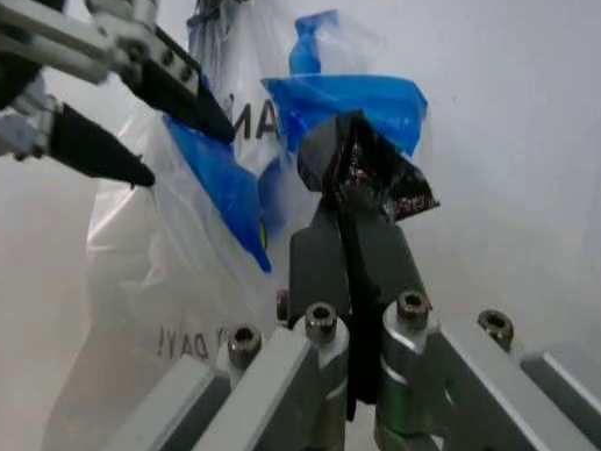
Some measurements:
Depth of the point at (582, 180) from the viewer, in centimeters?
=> 38.5
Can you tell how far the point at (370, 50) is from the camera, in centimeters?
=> 39.1
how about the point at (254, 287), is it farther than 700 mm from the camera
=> no
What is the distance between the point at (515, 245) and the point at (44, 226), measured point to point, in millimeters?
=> 575
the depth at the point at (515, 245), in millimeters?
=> 407
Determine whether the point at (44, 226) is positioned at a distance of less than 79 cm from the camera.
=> yes
